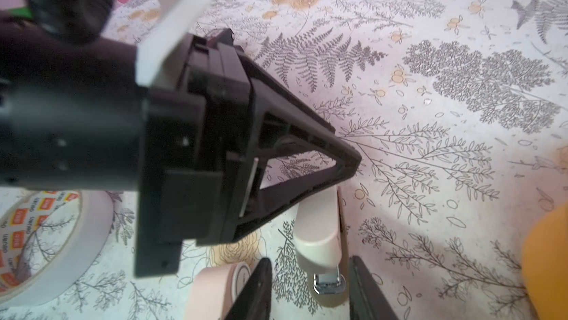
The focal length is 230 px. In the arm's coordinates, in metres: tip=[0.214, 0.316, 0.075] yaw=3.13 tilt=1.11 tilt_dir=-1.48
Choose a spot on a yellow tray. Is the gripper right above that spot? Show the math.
Yellow tray: pixel (561, 277)
Spot straight below the gripper: (322, 283)
Error right in the image ≈ 0.101 m
Error up in the image ≈ -0.003 m
Image right, in the arm's axes = (cos(yaw), sin(yaw)) = (cos(3.13), sin(3.13)) = (-1.000, 0.012)
Image up, in the arm's axes = (-sin(yaw), cos(yaw)) = (-0.012, -1.000)
Move = error right × image right + error up × image up = 0.101 × (-1.000, 0.012) + (-0.003) × (-0.012, -1.000) = (-0.101, 0.004) m
New position = tip + move = (0.214, 0.316) + (-0.101, 0.004) = (0.113, 0.320) m
Length of the move = √((-0.101)² + 0.004²) = 0.101 m
Lined up (within 0.02 m)? 0.101 ≥ 0.02, so no
